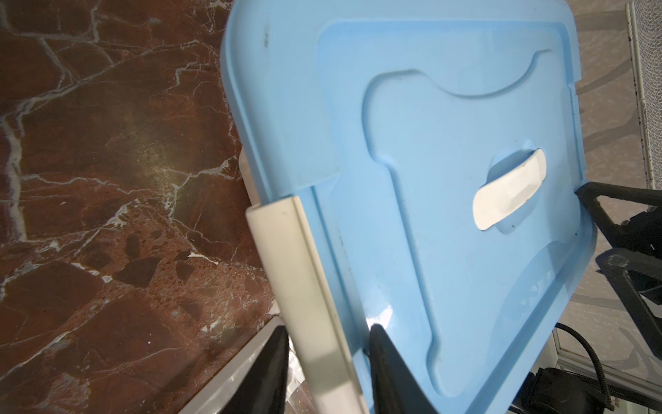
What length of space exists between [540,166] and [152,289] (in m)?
0.333

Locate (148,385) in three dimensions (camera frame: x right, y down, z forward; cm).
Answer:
(-15.8, 14.6, 20.1)

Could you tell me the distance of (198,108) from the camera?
0.224 meters

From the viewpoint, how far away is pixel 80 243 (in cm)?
18.1

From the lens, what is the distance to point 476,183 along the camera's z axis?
5.44 inches

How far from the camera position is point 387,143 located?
10.4 cm

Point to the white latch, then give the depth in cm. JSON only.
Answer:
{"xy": [304, 268], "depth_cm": 8.0}

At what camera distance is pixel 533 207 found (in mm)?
178

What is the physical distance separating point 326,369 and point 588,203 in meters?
0.297

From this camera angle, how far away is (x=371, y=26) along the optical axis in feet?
0.318

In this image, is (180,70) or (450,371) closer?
(450,371)

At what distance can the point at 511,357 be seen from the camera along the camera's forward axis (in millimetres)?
154

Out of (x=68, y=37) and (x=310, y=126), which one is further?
(x=68, y=37)

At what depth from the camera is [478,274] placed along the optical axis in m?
0.138

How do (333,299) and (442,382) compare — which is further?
(442,382)

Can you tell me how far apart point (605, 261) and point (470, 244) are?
0.416 feet

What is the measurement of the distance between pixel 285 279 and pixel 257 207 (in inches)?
1.01

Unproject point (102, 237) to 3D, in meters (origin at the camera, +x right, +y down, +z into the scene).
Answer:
(-0.183, 0.024, 0.187)
